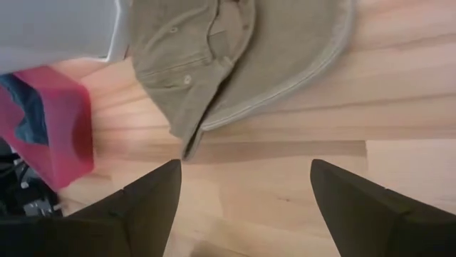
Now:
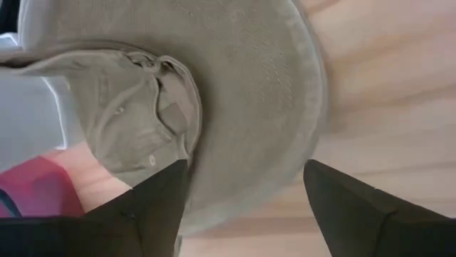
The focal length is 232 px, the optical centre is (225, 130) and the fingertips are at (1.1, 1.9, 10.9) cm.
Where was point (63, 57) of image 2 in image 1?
out of view
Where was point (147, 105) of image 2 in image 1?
[201, 28]
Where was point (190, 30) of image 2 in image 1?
out of view
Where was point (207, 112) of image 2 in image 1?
[254, 35]
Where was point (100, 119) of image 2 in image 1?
[151, 37]
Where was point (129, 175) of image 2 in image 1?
[160, 92]
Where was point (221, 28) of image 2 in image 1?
out of view
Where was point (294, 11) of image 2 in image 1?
out of view
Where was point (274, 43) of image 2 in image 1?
out of view
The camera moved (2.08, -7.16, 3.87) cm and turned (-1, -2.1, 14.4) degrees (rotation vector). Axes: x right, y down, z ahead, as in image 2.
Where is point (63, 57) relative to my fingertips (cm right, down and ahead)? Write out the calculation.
In image 1: out of view, so can't triangulate
Estimated depth ≈ 13.8 cm
Right of the camera ≈ -9.8 cm
Down from the camera ≈ -4.4 cm
Offset = (right, down, depth) - fingertips = (-9.8, -4.4, 13.8) - (1.1, 1.9, 10.9) = (-10.9, -6.3, 2.9) cm
Between the fingers? no
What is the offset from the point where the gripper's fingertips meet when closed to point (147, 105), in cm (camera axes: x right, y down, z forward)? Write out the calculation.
In image 1: (201, 28)
Lens distortion: small
With the camera's turn undone = (201, 28) rotated by (1, 2.1, -14.4) degrees = (184, 32)
Disparity in y = 32 - 105 = -73 px
Pixels from centre = 32 - 130 = -98 px
Depth = (focal length × move down - pixels from centre × move ahead) / disparity = (232 × (-7.16) - (-98) × 3.87) / (-73) = (-1661.12 - (-379.26)) / (-73) = -1281.86 / (-73) = 17.6 cm
Right of the camera = (x - centre x) × depth / focal length = (147 - 225) × 17.6 / 232 = -5.9 cm
Down from the camera = (y - centre y) × depth / focal length = (105 - 130) × 17.6 / 232 = -1.9 cm
Offset = (right, down, depth) - fingertips = (-5.9, -1.9, 17.6) - (1.1, 1.9, 10.9) = (-7.0, -3.8, 6.7) cm
Between the fingers? no
